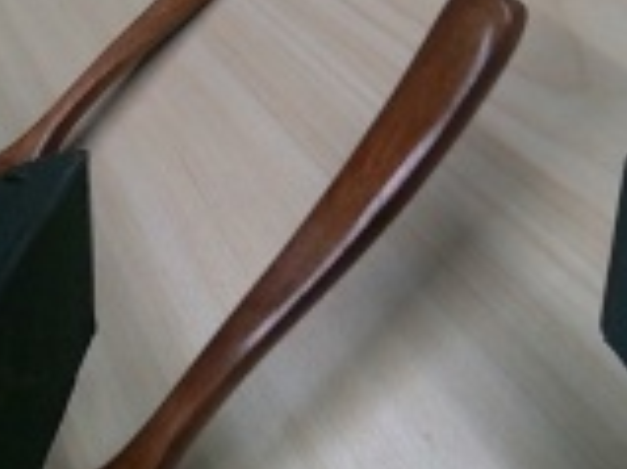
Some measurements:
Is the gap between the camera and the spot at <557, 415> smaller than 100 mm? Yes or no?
No.
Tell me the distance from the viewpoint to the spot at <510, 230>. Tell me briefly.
161 mm, roughly.
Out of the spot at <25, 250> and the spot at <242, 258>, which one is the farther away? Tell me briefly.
The spot at <242, 258>.
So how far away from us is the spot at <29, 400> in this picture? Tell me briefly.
Roughly 79 mm from the viewpoint.
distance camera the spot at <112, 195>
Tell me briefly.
About 221 mm.
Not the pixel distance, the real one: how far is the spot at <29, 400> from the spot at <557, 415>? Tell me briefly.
About 95 mm apart.
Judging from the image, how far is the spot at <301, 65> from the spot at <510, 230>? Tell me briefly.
Around 70 mm, point to point.
